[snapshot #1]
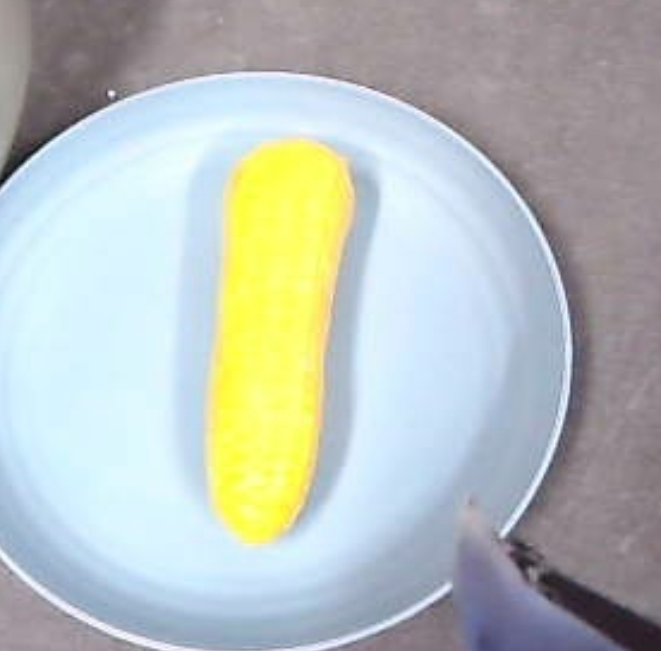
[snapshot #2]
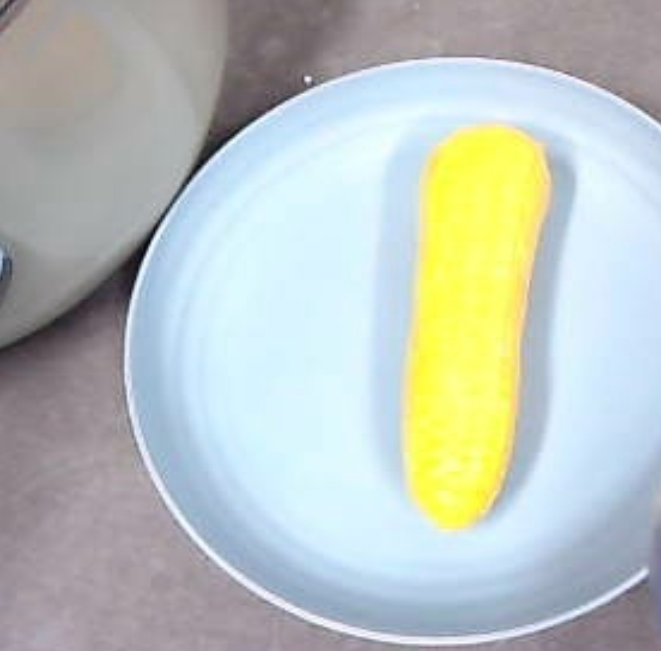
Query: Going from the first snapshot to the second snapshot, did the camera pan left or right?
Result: Left
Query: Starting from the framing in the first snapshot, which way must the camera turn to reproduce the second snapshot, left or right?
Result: Left
